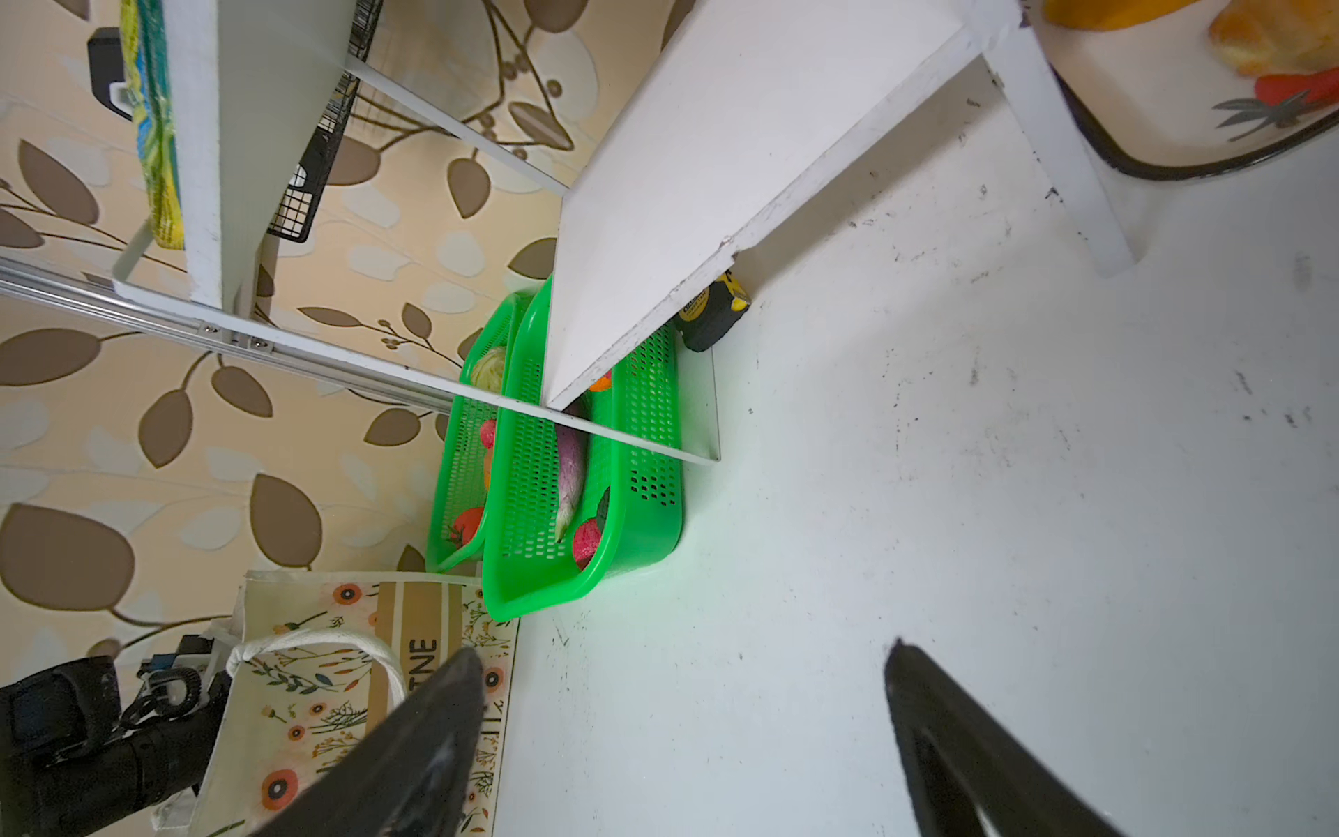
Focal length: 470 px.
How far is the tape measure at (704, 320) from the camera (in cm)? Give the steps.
Real span ≈ 7.0 cm
Endpoints: (682, 340), (742, 288)
Span in the image = √((742 - 682)² + (340 - 288)²) = 79 px
Depth = focal length · real span / span in the image = 470 · 7.0 / 79 = 41.6 cm
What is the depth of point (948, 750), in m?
0.073
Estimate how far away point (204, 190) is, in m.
0.165
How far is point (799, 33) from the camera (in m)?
0.197
